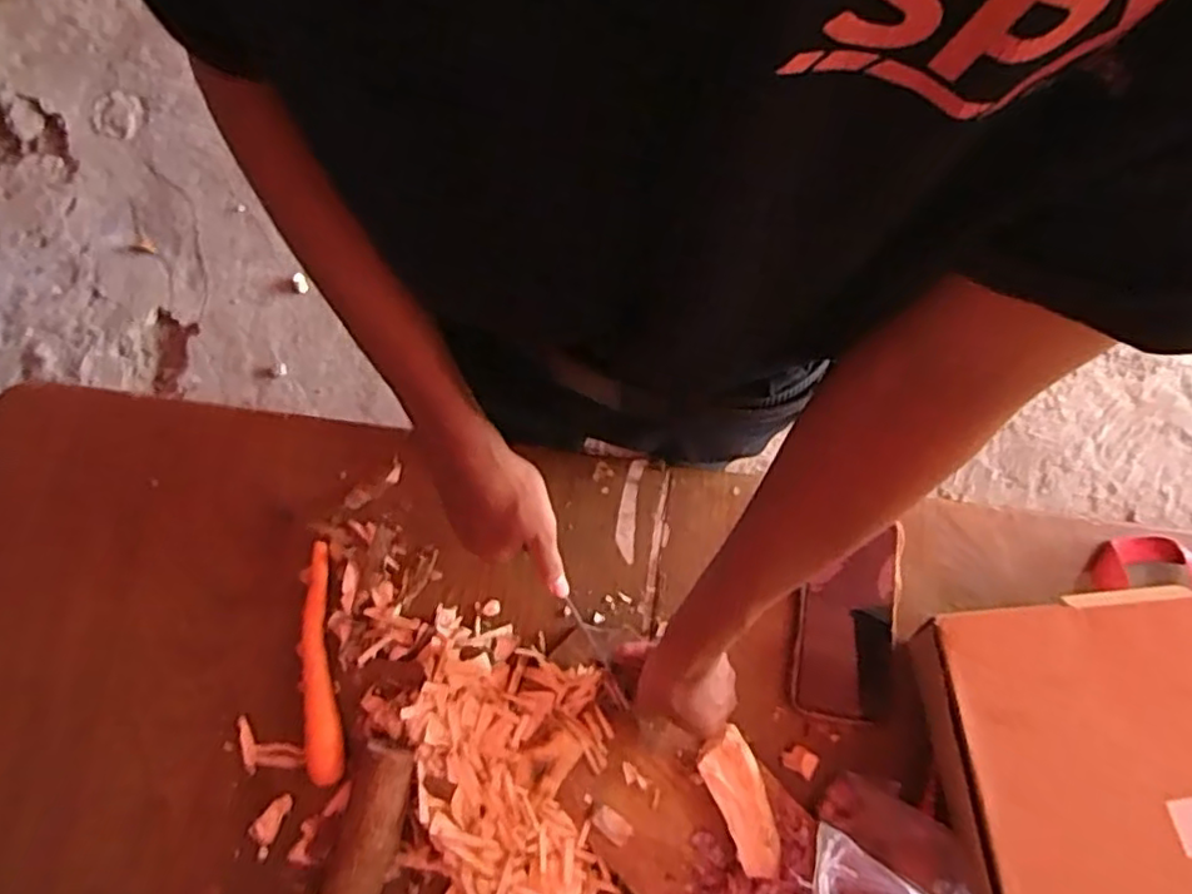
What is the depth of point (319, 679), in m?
0.591
